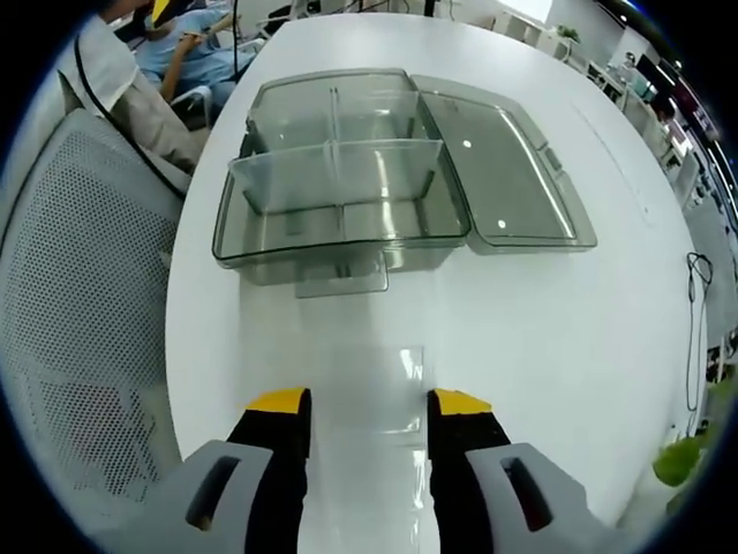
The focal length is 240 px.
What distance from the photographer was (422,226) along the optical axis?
0.147 meters

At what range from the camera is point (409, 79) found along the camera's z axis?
5.57 inches

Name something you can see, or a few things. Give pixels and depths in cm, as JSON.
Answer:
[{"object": "shiny strip", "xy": [406, 382], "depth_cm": 12.2}, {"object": "table", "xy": [554, 347], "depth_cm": 12.6}]

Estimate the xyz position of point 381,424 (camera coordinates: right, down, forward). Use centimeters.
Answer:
(0.6, 7.6, 11.5)

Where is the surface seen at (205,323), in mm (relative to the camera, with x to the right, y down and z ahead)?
(-104, 26, 129)

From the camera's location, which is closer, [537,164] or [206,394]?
[206,394]

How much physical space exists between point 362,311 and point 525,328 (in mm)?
103

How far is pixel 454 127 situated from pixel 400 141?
0.257 feet

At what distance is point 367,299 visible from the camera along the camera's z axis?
135 mm

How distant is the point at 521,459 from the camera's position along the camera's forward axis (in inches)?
1.81

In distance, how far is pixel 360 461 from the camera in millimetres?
109

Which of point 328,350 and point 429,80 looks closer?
point 328,350

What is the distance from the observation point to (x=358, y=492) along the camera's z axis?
10.2 cm

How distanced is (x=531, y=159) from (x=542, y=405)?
0.182 metres

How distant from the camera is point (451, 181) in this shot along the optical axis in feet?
0.364

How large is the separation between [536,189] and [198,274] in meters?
0.246

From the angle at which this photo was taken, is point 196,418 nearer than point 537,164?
Yes

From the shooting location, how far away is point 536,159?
0.146 m
